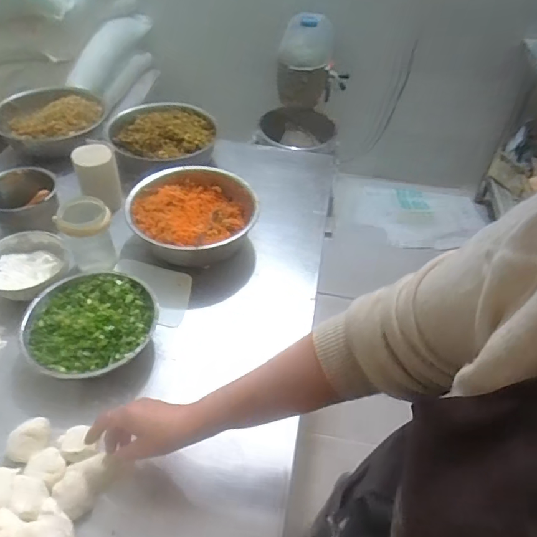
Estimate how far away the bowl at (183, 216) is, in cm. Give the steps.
Edges: (125, 212), (258, 212)
Real size: about 26.2 cm
Size in the image = 258 - 125 = 133 px
Focal length: about 460 px
Depth = focal length * real size / size in the image = 460 * 26.2 / 133 = 90.6 cm
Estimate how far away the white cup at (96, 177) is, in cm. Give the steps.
Edges: (90, 143), (112, 212)
Real size: about 15.1 cm
Size in the image = sqrt((112 - 90)^2 + (212 - 143)^2) = 72 px
Depth = focal length * real size / size in the image = 460 * 15.1 / 72 = 96.5 cm
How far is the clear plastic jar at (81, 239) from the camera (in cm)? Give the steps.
Edges: (84, 196), (84, 272)
Real size: about 13.5 cm
Size in the image = 272 - 196 = 76 px
Depth = focal length * real size / size in the image = 460 * 13.5 / 76 = 81.7 cm
